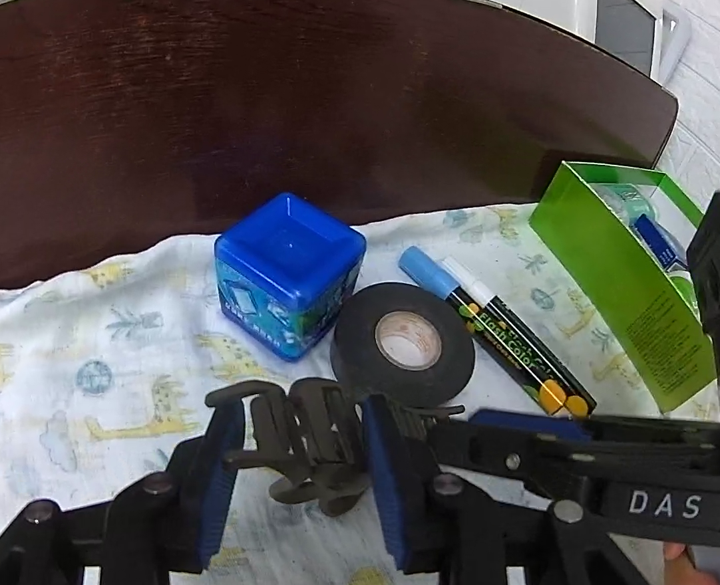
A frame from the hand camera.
Measure the straight-line distance from pixel (57,407) to the black tape roll at (404,341). Use cm. Use a full sentence.
Pixel (57,407) and the black tape roll at (404,341) are 17.7 cm apart.
Give a pixel on the blue cube box, and its distance along the optical axis in cm.
(291,274), 16.7 cm
Find a giraffe-print cloth and give the pixel.
(8,387)
Any green box in view?
yes
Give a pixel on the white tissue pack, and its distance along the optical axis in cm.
I'd need a view that shows the white tissue pack, and this one doesn't.
Between pixel (158,181) and pixel (488,71), what's the distance? Use cm. Use a full sentence.
A straight line from pixel (158,181) to pixel (488,71) would be 19.2 cm long.
Compared with pixel (599,244), is pixel (445,8) closer to the camera?
yes
